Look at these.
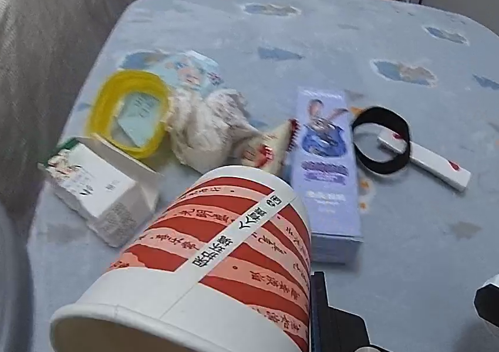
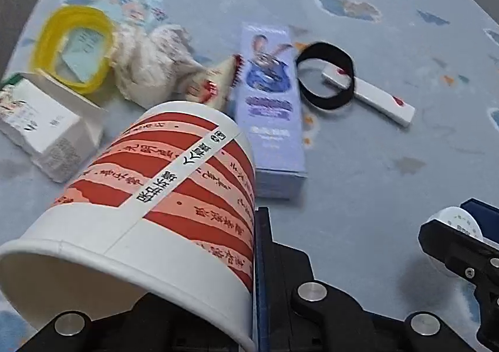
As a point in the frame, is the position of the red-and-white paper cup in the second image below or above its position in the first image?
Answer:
above
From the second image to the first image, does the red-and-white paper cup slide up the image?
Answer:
no
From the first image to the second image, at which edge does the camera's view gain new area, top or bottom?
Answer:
bottom
